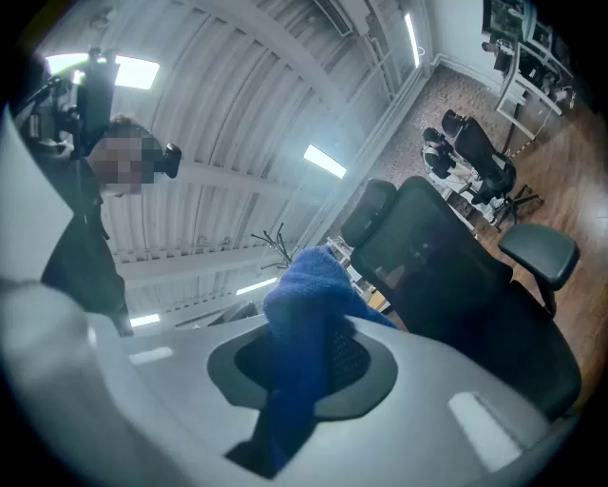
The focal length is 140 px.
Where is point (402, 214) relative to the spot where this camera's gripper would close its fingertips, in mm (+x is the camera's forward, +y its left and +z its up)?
(365, -363, 149)

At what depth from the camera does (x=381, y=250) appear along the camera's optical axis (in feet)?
1.827

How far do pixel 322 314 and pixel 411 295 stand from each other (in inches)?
21.77

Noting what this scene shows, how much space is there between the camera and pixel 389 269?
1.742 ft

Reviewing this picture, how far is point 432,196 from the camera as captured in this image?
372 mm

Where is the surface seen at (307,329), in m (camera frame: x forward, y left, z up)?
(0.081, -0.001, -0.056)

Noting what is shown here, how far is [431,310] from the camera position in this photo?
38.7 cm

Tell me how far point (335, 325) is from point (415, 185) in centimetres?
54.4

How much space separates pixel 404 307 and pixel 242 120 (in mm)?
1994

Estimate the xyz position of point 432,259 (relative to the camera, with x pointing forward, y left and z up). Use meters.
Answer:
(0.393, -0.429, -0.064)

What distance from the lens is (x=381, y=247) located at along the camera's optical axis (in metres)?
0.556

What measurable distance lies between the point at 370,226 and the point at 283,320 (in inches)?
23.22

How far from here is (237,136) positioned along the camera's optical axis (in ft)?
4.236

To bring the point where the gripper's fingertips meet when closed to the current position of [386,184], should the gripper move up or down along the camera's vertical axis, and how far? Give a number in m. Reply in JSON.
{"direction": "up", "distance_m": 0.263}

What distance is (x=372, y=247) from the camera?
0.587 meters

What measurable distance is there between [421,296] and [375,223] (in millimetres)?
336

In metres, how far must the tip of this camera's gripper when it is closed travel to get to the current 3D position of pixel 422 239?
0.519

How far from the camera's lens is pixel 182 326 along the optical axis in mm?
2490

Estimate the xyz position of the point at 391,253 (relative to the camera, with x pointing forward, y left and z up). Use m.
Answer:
(0.519, -0.339, -0.052)

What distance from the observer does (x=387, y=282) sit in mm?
537

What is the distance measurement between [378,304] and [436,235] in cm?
61.4
